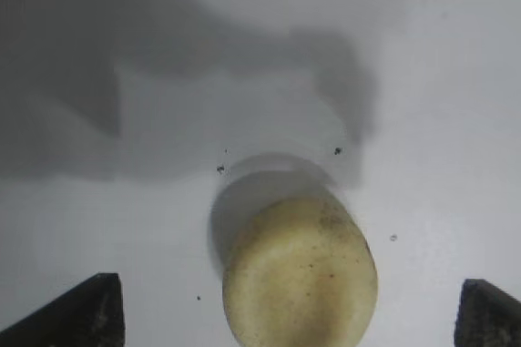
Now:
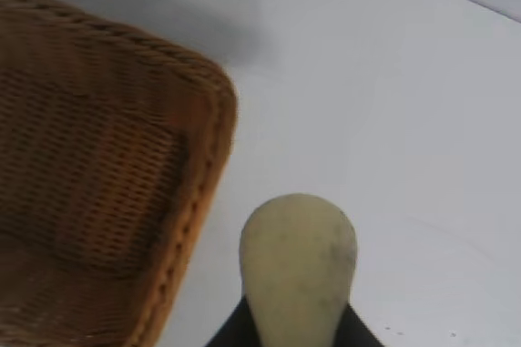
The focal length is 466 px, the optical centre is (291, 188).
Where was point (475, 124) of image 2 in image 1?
out of view
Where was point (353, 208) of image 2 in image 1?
out of view
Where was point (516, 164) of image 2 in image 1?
out of view
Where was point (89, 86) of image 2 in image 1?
out of view
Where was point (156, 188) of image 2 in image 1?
out of view
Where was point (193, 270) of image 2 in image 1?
out of view
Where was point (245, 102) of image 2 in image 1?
out of view
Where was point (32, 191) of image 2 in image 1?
out of view
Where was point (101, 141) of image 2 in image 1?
out of view
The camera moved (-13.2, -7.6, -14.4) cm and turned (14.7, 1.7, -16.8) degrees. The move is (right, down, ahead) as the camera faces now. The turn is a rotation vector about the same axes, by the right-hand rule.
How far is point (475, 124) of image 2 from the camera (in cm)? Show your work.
Match in image 1: out of view, so can't triangulate
Estimated depth: about 34.1 cm
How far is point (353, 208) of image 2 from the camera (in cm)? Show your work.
Match in image 1: out of view, so can't triangulate
Estimated depth: about 33.3 cm
